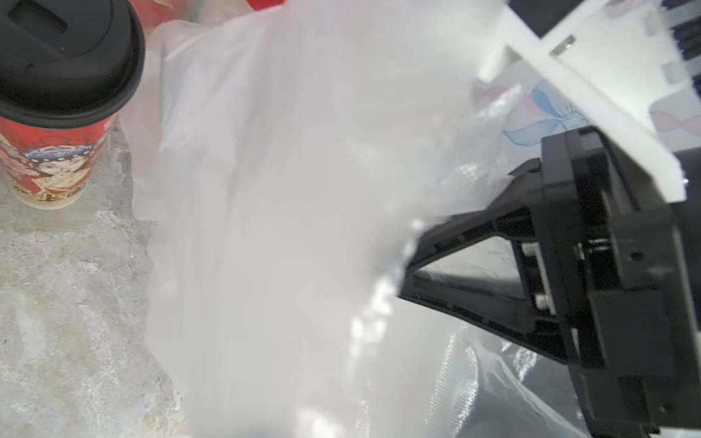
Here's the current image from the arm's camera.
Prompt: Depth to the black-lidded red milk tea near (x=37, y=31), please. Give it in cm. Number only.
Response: 15.9

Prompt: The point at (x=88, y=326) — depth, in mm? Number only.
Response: 290

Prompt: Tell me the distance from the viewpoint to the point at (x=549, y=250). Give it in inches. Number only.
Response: 6.5

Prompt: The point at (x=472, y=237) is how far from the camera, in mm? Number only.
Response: 182

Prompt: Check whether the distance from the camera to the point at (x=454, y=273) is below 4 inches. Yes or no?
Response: No.

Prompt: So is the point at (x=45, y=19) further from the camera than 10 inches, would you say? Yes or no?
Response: No.

